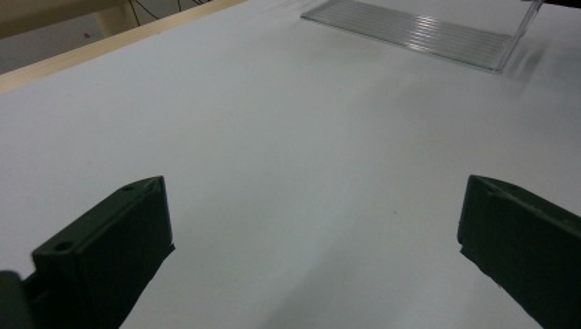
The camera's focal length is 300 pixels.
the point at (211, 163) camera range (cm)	22.3
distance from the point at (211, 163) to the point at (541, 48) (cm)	39.3
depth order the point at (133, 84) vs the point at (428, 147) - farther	point at (133, 84)
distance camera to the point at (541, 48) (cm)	34.1
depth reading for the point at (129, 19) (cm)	142.5
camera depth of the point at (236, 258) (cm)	17.2
